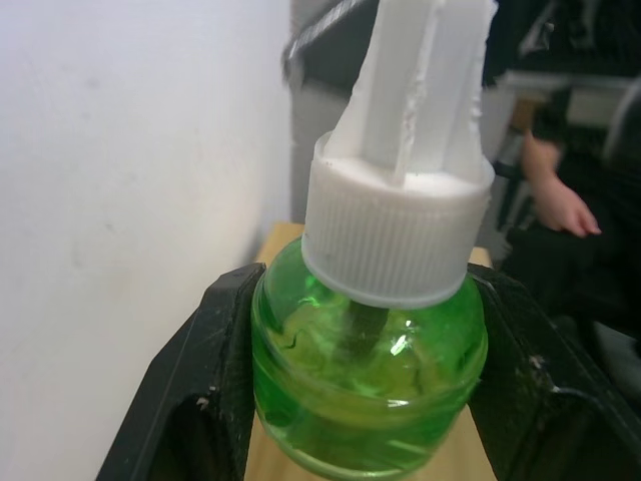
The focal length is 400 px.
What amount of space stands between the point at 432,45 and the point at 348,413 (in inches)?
2.24

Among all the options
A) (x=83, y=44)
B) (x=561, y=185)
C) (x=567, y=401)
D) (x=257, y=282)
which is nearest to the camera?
(x=567, y=401)

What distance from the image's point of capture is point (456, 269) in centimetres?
6.2

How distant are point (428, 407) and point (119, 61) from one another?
264mm

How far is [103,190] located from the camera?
0.237 metres

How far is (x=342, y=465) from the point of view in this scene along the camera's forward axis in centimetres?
7.0

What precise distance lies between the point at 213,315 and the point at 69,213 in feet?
0.616

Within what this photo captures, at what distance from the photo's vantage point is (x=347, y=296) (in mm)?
62

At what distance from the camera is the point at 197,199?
0.363 meters

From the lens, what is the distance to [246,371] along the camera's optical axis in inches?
2.77

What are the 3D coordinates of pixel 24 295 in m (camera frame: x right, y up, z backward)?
(-0.143, -0.027, -0.190)

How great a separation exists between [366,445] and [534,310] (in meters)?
0.037

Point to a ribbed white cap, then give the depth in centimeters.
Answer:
(395,246), 5.8 centimeters

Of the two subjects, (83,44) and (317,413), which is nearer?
(317,413)

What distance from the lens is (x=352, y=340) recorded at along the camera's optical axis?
63 mm

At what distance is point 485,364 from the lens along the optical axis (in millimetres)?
70

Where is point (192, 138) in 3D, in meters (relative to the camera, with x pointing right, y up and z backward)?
(-0.110, 0.087, -0.342)

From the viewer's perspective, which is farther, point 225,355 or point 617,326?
point 617,326
